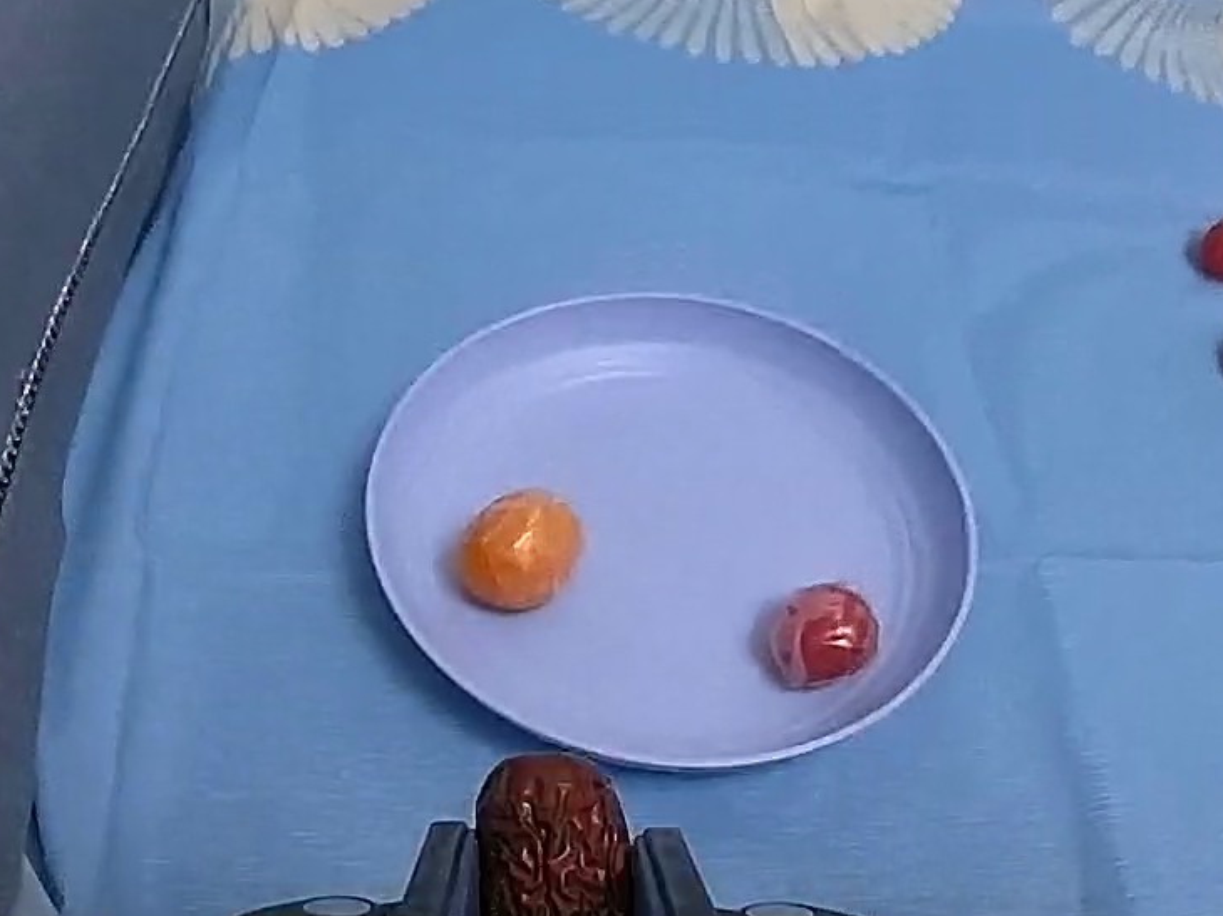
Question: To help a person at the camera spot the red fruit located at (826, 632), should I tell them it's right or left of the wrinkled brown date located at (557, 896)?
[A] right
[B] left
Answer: A

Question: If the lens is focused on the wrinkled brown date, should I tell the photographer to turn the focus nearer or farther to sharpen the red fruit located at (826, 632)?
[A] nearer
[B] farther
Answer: B

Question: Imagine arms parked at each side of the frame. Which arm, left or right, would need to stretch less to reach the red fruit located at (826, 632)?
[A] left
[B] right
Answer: B

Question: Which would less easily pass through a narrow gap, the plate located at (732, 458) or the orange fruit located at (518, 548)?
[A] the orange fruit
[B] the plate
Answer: B

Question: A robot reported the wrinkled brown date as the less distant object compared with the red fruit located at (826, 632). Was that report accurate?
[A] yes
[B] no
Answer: A

